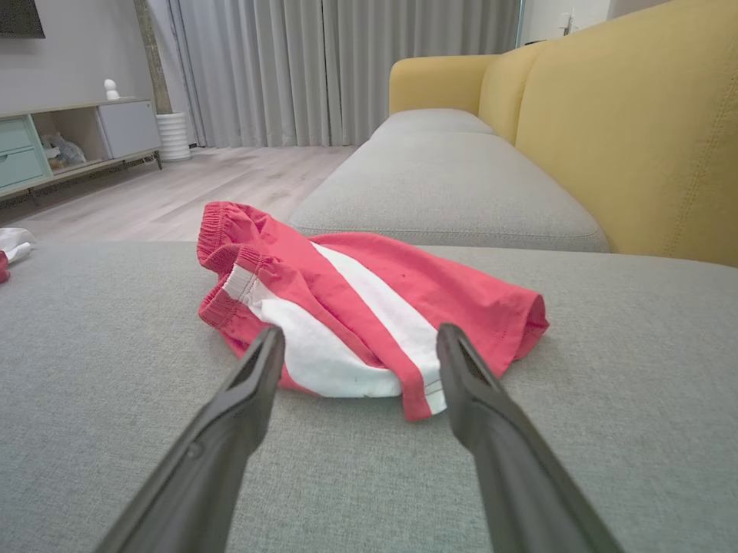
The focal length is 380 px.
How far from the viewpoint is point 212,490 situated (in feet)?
0.200

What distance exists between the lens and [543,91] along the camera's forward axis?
1.185 metres

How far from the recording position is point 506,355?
23.8 centimetres

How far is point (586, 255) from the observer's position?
43.7 cm

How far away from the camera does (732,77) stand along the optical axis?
1.500 ft

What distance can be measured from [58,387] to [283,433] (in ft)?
0.530

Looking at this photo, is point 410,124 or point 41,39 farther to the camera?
point 41,39

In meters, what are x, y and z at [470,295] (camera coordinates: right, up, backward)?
(0.068, -0.013, -0.259)

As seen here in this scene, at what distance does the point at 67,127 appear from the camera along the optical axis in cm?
232.4

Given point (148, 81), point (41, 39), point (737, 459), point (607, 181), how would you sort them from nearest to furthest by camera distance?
point (737, 459) → point (607, 181) → point (41, 39) → point (148, 81)

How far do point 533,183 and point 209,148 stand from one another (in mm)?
3542

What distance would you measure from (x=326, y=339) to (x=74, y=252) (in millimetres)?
438

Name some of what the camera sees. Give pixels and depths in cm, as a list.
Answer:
- yellow backrest (693, 138): 50.1 cm

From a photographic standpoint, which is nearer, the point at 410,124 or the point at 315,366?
the point at 315,366

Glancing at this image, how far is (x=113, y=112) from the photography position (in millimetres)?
2362

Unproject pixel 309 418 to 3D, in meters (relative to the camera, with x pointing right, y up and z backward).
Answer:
(-0.034, -0.081, -0.209)

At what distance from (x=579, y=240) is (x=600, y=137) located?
268mm

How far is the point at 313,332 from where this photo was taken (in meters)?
0.210
